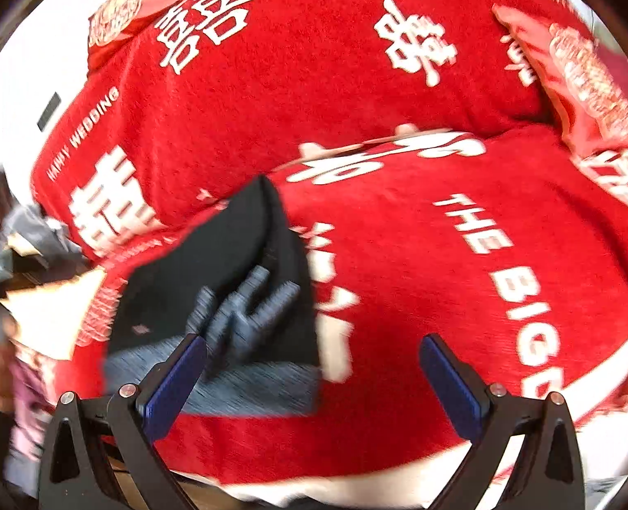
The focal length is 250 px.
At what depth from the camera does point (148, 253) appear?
1.787 feet

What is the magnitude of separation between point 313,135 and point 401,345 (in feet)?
1.339

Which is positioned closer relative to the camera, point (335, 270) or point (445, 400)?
point (445, 400)

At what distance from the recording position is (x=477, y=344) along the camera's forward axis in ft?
0.524

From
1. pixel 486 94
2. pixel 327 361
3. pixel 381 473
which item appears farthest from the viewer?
pixel 486 94

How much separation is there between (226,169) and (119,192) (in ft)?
1.151

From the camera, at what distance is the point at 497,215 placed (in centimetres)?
23.5

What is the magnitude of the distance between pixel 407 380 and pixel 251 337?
12.3 cm

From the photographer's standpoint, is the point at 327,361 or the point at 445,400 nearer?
the point at 445,400

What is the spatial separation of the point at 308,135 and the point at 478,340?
0.437m

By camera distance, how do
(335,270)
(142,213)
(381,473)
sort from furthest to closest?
1. (142,213)
2. (335,270)
3. (381,473)

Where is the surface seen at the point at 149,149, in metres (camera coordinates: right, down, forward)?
(-0.401, -0.264, 0.485)

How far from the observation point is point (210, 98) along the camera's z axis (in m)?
0.405

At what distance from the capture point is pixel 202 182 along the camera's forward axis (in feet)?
1.665

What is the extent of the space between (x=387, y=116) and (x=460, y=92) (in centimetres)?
17.4

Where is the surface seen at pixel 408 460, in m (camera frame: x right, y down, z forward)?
(0.068, 0.145, 0.126)

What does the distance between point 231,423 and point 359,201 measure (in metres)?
0.308

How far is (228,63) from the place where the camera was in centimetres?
36.8

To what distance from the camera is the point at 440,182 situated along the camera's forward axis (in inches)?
12.25

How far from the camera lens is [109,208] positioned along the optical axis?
0.545 m

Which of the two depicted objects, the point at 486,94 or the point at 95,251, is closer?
the point at 486,94

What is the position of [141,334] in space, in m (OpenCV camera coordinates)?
(-0.176, 0.079, 0.204)

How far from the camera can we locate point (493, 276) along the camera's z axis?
18.9 centimetres
